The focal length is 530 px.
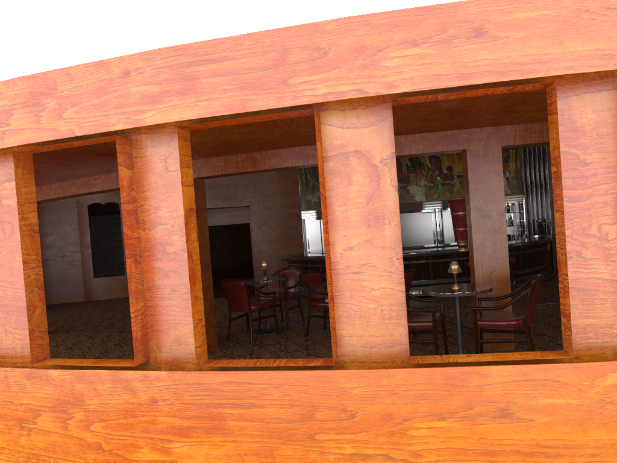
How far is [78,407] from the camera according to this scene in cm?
341

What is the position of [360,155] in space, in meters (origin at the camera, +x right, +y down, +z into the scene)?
(0.30, -0.48, 3.08)

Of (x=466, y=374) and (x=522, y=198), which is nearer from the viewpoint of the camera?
(x=466, y=374)

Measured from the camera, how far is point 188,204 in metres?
3.24

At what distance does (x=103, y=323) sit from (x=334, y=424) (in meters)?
7.21

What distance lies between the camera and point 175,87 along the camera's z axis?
10.1ft

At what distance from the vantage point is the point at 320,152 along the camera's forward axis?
3.05 meters

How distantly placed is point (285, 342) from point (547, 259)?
31.4ft

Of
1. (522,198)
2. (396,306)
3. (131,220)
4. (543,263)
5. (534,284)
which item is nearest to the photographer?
(396,306)

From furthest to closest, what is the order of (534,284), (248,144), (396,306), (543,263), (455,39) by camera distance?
(543,263)
(248,144)
(534,284)
(396,306)
(455,39)

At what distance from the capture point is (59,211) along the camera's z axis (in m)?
12.7

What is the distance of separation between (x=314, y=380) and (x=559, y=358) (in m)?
1.36

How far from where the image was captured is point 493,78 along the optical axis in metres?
2.74

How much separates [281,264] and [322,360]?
37.3 feet

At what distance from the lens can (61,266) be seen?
12.7 meters

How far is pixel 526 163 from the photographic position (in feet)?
48.7

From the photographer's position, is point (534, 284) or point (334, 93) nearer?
point (334, 93)

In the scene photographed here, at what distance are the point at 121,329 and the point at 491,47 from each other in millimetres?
7276

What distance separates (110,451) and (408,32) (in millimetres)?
3041

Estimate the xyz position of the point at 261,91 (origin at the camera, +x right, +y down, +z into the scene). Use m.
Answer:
(-0.26, -0.82, 2.97)

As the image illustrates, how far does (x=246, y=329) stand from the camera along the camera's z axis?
7.60 meters

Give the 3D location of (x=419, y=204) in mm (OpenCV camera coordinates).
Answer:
(3089, -951, 14847)
